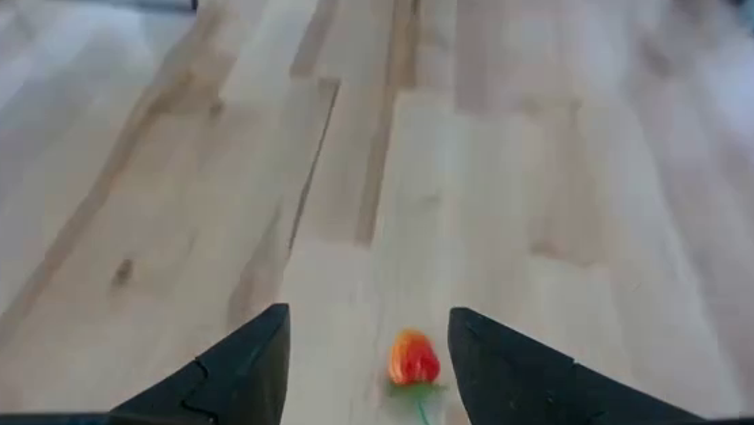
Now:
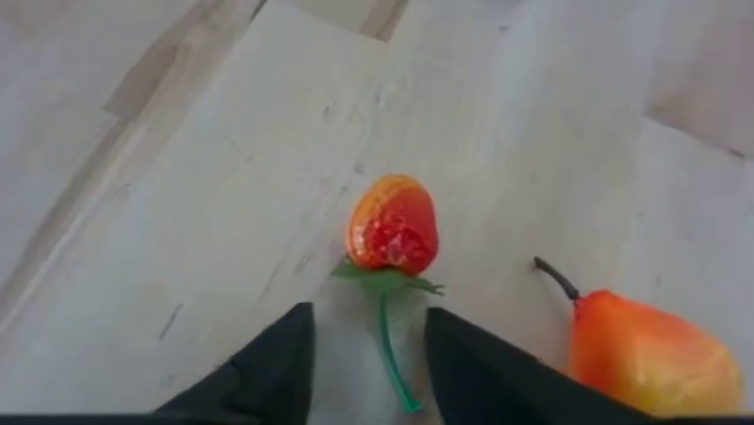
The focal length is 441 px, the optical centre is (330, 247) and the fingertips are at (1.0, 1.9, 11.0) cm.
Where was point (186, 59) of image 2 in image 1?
[259, 285]
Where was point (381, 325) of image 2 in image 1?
[422, 417]
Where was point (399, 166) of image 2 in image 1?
[403, 321]
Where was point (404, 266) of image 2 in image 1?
[426, 379]
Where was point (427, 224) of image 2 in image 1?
[431, 352]
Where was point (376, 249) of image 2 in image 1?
[408, 374]
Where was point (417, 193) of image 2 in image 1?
[420, 336]
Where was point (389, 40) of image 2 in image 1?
[371, 243]
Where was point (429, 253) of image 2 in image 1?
[436, 367]
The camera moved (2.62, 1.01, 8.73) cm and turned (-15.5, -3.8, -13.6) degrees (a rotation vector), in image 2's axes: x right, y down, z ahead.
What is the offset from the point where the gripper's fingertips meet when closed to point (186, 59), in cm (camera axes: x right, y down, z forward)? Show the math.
Same point in image 1: (259, 285)
Lens distortion: small
With the camera's turn undone = (259, 285) rotated by (15.5, 3.8, 13.6) degrees = (295, 151)
Shift in x = 295 - 186 = 109 px
Pixels from centre = 295 - 330 = -35 px
Depth = (focal length · move right - pixels from centre · move ahead) / shift = (441 · 2.62 - (-35) · 8.73) / 109 = (1155.42 - (-305.55)) / 109 = 1460.97 / 109 = 13.4 cm
Right of the camera = (x - centre x) · depth / focal length = (186 - 330) · 13.4 / 441 = -4.4 cm
Down from the camera = (y - centre y) · depth / focal length = (59 - 247) · 13.4 / 441 = -5.7 cm
Offset = (right, down, depth) - fingertips = (-4.4, -5.7, 13.4) - (1.0, 1.9, 11.0) = (-5.4, -7.6, 2.4) cm
Between the fingers? no
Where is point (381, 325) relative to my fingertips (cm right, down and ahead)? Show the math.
Same point in image 1: (422, 417)
Lens distortion: small
With the camera's turn undone = (422, 417) rotated by (15.5, 3.8, 13.6) degrees = (419, 311)
Shift in x = 419 - 381 = 38 px
Pixels from centre = 419 - 330 = 89 px
Depth = (focal length · move right - pixels from centre · move ahead) / shift = (441 · 2.62 - 89 · 8.73) / 38 = (1155.42 - 776.97) / 38 = 378.45 / 38 = 10.0 cm
Right of the camera = (x - centre x) · depth / focal length = (381 - 330) · 10.0 / 441 = 1.2 cm
Down from the camera = (y - centre y) · depth / focal length = (325 - 247) · 10.0 / 441 = 1.8 cm
Offset = (right, down, depth) - fingertips = (1.2, 1.8, 10.0) - (1.0, 1.9, 11.0) = (0.2, -0.1, -1.0) cm
Between the fingers? yes
